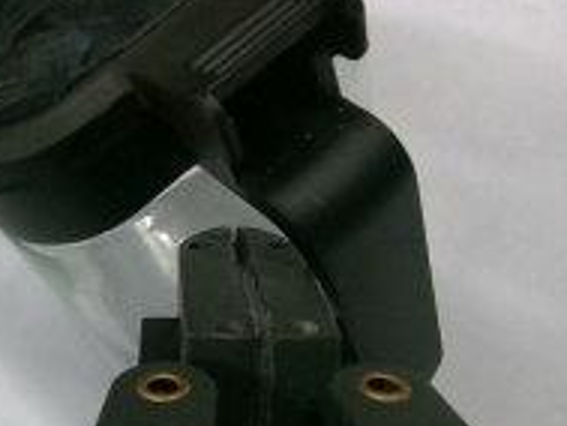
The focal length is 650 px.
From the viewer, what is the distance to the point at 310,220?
0.075 m

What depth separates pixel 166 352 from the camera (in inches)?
3.27

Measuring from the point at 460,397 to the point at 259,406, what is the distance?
7.5 cm

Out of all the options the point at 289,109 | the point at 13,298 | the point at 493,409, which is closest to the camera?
the point at 289,109

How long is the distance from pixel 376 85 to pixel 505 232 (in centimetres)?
5.9

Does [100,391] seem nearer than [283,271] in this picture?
No

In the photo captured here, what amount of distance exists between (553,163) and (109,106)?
0.117 meters

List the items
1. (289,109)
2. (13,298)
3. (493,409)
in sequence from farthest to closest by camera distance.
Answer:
(13,298) → (493,409) → (289,109)

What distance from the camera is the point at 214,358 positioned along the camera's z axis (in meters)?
0.075

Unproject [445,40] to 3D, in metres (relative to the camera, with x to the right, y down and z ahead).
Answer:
(0.045, -0.049, 0.200)

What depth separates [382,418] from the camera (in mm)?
66

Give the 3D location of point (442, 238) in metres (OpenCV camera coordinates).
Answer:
(0.037, 0.006, 0.161)

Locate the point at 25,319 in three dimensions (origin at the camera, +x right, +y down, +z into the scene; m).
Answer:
(-0.069, 0.029, 0.167)

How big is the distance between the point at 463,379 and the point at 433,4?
0.395 ft

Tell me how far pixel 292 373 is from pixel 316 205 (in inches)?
0.76

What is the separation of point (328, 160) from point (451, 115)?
11.5 centimetres

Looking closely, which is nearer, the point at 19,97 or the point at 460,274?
the point at 19,97

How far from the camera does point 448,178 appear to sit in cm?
17.0

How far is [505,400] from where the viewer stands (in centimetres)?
13.6

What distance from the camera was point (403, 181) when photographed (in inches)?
3.13

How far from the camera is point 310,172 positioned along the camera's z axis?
76mm

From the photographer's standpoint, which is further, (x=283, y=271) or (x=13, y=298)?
(x=13, y=298)

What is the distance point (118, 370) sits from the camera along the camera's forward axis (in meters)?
0.152
